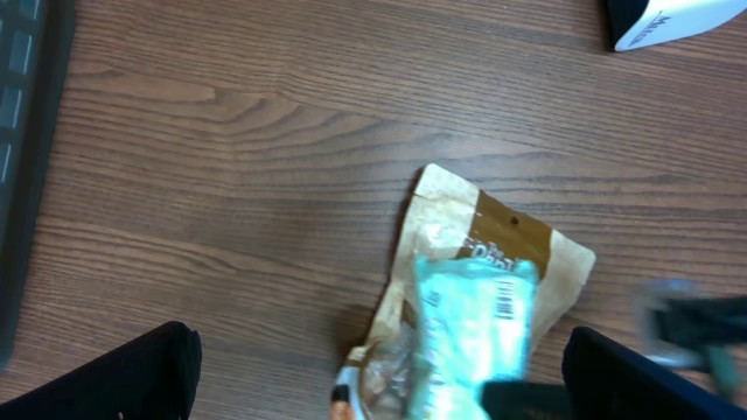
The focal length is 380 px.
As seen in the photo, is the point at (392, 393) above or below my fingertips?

In the photo, the point at (392, 393) is below the fingertips.

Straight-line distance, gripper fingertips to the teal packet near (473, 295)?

Approximately 159 millimeters.

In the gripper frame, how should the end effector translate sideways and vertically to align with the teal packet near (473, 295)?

It's 63 millimeters to the right and 82 millimeters down in the gripper's frame.

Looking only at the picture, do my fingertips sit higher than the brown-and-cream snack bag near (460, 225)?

Nope.

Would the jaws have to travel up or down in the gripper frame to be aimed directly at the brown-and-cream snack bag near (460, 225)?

Move the gripper down.

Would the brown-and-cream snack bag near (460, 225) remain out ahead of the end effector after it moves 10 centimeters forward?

Yep.

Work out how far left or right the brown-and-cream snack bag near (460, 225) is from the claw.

Something like 59 millimeters to the right.

